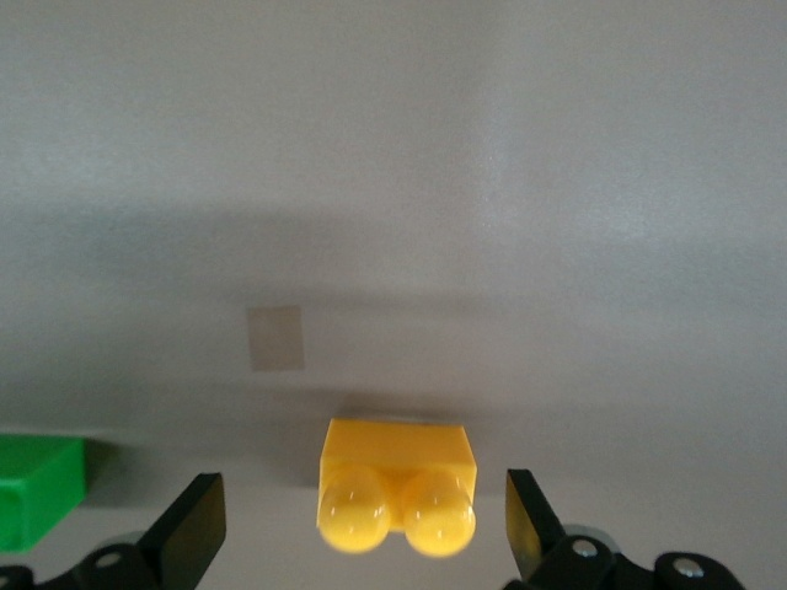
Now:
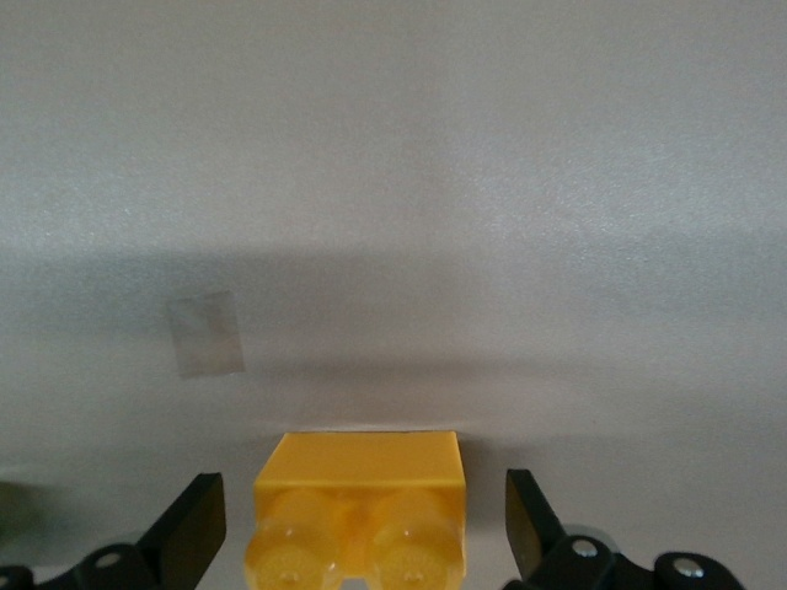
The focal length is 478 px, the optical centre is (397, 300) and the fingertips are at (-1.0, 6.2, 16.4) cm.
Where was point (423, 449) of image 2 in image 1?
[442, 438]
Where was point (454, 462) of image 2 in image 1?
[466, 450]
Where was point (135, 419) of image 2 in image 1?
[211, 399]
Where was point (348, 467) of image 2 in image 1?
[387, 450]
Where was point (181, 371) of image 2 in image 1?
[253, 365]
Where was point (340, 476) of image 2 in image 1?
[382, 456]
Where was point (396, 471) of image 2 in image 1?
[423, 455]
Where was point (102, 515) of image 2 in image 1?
[176, 472]
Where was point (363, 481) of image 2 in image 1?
[399, 460]
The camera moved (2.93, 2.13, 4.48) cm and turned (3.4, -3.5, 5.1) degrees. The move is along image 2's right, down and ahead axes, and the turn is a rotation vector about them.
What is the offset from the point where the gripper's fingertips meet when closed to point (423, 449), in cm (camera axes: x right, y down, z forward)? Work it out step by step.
Same point in image 1: (442, 438)
Lens distortion: small
Without the rotation = (442, 438) rotated by (-3.4, 3.5, -5.1) degrees = (487, 465)
Disparity in x = 487 - 423 = 64 px
Pixels from centre = 487 - 397 = 90 px
Depth = (focal length * move right - pixels from centre * move ahead) / disparity = (478 * 2.93 - 90 * 4.48) / 64 = (1400.54 - 403.2) / 64 = 997.34 / 64 = 15.6 cm
Right of the camera = (x - centre x) * depth / focal length = (423 - 397) * 15.6 / 478 = 0.8 cm
Down from the camera = (y - centre y) * depth / focal length = (449 - 300) * 15.6 / 478 = 4.9 cm
Offset = (right, down, depth) - fingertips = (0.8, 4.9, 15.6) - (-1.0, 6.2, 16.4) = (1.8, -1.3, -0.8) cm
Between the fingers? maybe
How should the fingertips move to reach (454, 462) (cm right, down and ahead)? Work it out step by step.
Same point in image 1: (466, 450)
Lens distortion: small
Without the rotation = (466, 450) rotated by (-3.4, 3.5, -5.1) degrees = (513, 475)
Disparity in x = 513 - 454 = 59 px
Pixels from centre = 513 - 397 = 116 px
Depth = (focal length * move right - pixels from centre * move ahead) / disparity = (478 * 2.93 - 116 * 4.48) / 59 = (1400.54 - 519.68) / 59 = 880.86 / 59 = 14.9 cm
Right of the camera = (x - centre x) * depth / focal length = (454 - 397) * 14.9 / 478 = 1.8 cm
Down from the camera = (y - centre y) * depth / focal length = (462 - 300) * 14.9 / 478 = 5.0 cm
Offset = (right, down, depth) - fingertips = (1.8, 5.0, 14.9) - (-1.0, 6.2, 16.4) = (2.8, -1.2, -1.5) cm
Between the fingers? maybe
